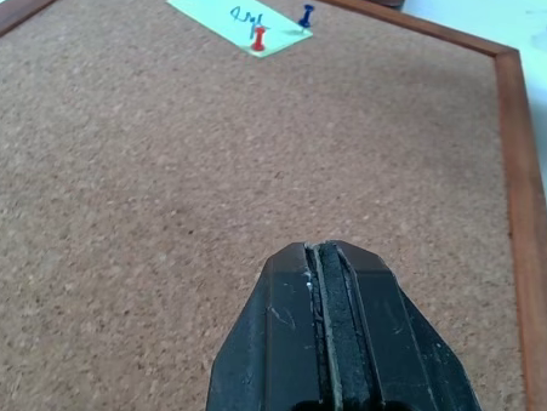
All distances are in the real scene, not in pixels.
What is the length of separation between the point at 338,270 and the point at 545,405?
0.391 feet

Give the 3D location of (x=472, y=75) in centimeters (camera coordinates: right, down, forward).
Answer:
(12.4, -8.1, 30.0)

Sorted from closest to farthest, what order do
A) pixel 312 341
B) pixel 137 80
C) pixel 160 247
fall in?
1. pixel 312 341
2. pixel 160 247
3. pixel 137 80

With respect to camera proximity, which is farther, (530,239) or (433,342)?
(530,239)

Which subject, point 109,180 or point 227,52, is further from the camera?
point 227,52

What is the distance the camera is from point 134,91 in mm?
227

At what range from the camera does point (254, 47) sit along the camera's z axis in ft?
0.895

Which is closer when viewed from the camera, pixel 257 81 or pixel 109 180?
pixel 109 180

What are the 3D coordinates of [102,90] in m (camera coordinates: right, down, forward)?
(-0.080, -0.054, 0.223)

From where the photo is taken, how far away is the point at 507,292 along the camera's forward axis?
0.183 m

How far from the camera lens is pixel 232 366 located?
0.213 feet

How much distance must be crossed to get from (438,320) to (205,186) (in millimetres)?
102

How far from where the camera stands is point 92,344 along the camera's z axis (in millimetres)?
140

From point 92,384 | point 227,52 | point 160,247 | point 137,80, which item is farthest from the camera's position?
point 227,52

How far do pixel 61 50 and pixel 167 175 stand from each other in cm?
10.3

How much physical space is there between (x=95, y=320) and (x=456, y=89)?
238 millimetres

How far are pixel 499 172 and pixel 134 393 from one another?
0.637 ft

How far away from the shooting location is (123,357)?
0.140 meters

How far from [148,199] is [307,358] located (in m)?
0.132

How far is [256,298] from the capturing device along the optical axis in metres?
0.078

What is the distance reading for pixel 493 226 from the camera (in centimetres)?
20.7

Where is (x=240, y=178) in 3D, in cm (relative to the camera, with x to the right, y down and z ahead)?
(-1.4, -1.1, 19.9)

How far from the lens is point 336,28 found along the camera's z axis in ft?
1.010
